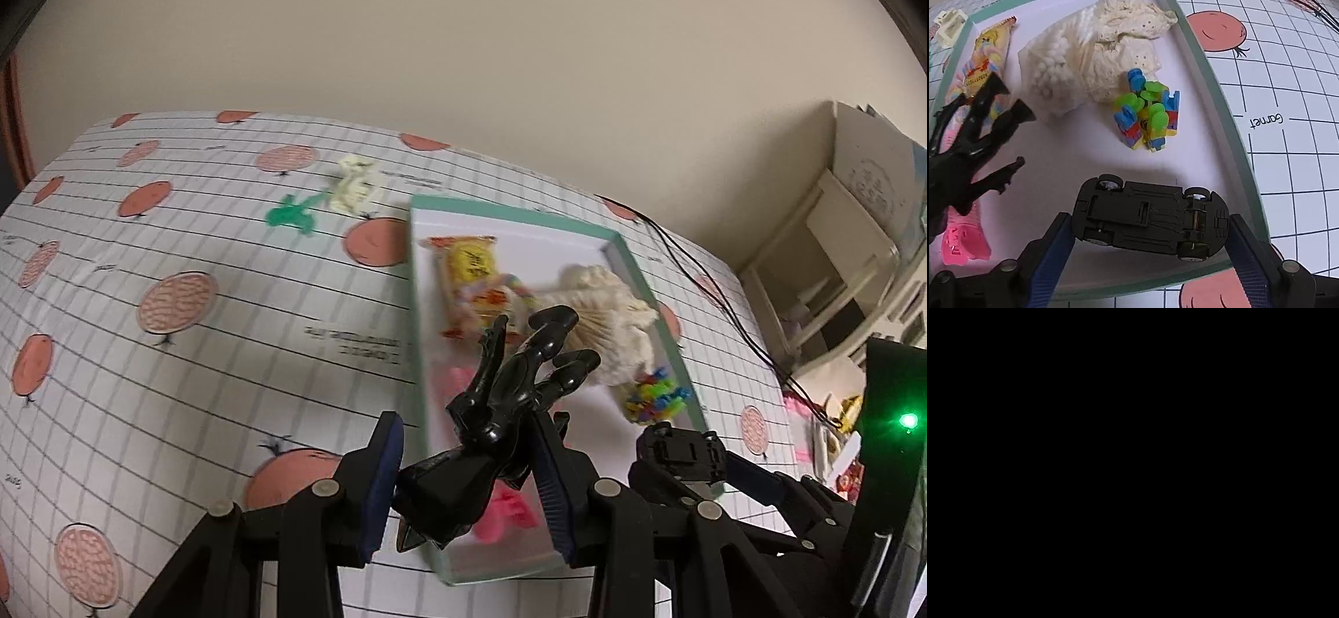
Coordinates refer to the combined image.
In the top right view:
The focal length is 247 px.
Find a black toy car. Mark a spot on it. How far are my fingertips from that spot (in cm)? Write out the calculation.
Where the fingertips would meet: at (1148, 218), depth ~ 12.9 cm
Black toy car: at (1150, 216), depth ~ 10.9 cm
Ahead = object depth - fingertip depth = 10.9 - 12.9 = -2.0 cm
Right of the fingertips ~ 0.1 cm
Down from the fingertips ~ -0.6 cm
Straight-line distance = sqrt(ahead**2 + right**2 + down**2) = sqrt((-2.0)**2 + 0.1**2 + (-0.6)**2) = 2.1 cm
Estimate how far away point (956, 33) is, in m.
0.24
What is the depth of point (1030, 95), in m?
0.14
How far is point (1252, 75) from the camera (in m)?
0.18
